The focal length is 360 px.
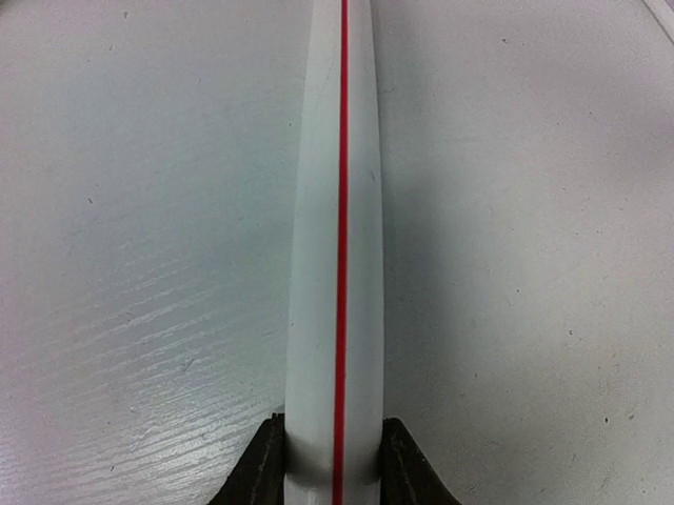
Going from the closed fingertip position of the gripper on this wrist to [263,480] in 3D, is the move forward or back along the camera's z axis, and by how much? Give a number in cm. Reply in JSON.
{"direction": "back", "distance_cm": 2.9}

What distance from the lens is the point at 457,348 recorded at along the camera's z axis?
10.8cm

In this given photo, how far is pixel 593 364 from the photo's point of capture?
0.11 m

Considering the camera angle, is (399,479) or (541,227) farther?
(541,227)

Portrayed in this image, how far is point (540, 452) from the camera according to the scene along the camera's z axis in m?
0.10

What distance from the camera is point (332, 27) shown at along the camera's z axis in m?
0.14

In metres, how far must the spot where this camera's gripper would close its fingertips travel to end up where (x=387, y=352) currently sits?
0.03

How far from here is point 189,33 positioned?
0.14 m

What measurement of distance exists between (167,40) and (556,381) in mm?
216

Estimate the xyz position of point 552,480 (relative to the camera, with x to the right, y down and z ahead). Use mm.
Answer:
(81, 82, 96)

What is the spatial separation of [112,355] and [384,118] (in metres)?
0.13

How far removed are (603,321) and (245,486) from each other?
0.14 meters

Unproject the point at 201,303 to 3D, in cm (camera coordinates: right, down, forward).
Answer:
(-3.9, 1.5, 10.5)

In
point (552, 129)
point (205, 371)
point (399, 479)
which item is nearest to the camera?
point (399, 479)

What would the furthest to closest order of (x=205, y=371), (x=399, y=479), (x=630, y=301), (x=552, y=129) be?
(x=552, y=129) > (x=630, y=301) > (x=205, y=371) > (x=399, y=479)

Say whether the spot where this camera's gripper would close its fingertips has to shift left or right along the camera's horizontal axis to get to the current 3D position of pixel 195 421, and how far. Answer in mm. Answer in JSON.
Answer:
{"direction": "left", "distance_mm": 42}

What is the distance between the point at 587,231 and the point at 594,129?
6.6 cm

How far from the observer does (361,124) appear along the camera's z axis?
12.3cm

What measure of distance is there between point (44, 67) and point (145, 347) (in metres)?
0.16

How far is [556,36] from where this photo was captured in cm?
17.1

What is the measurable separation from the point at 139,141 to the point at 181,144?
0.02 m

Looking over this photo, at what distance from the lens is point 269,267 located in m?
0.11

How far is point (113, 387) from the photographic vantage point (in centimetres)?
9.4

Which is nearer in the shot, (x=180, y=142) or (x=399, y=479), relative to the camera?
(x=399, y=479)

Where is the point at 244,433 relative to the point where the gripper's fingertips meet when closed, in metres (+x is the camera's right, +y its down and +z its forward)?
(-0.027, 0.001, 0.001)

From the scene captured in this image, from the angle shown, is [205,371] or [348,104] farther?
[348,104]

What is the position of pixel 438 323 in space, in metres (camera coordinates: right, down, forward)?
(0.035, 0.022, 0.110)
